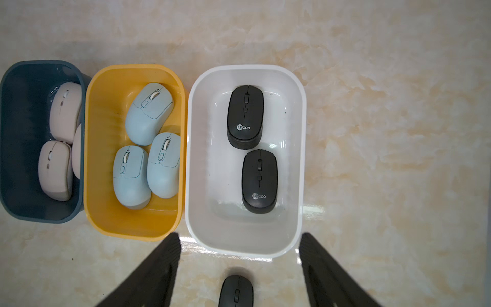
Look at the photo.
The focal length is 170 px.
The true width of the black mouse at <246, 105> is 0.06 m.
